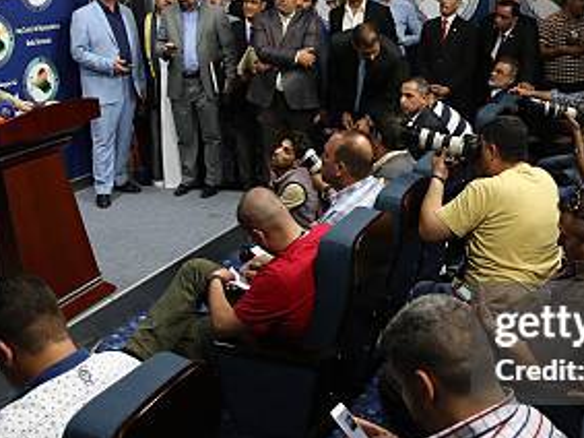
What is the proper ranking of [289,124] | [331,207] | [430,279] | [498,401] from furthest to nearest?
[289,124] → [430,279] → [331,207] → [498,401]

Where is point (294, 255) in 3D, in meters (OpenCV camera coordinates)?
(0.01, 0.12, 3.12)

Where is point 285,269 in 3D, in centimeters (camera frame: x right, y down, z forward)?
(-2, 17, 309)

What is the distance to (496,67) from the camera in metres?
6.01

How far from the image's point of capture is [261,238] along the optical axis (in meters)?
3.19

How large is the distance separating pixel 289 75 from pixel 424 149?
1.86 metres

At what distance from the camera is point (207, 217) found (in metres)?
6.49

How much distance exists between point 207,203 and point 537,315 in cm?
397

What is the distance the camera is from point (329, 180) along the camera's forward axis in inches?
166

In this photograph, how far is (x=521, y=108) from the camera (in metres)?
5.80

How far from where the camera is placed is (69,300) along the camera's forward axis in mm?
4593

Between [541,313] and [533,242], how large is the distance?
267 millimetres

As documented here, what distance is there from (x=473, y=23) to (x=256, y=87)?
1689 mm

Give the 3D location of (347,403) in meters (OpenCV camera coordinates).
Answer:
(0.22, 0.73, 3.64)

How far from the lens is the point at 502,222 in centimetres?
335

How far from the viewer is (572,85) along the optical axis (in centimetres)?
657

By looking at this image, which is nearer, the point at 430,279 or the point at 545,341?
the point at 545,341

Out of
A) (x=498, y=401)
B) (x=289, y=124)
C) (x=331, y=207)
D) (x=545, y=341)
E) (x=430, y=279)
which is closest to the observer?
(x=498, y=401)

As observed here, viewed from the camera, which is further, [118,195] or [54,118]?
[118,195]

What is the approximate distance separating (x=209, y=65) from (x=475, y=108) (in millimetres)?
2029

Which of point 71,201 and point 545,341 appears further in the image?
point 71,201

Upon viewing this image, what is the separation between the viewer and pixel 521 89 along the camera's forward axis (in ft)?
19.3

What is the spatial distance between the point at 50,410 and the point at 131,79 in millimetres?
5376
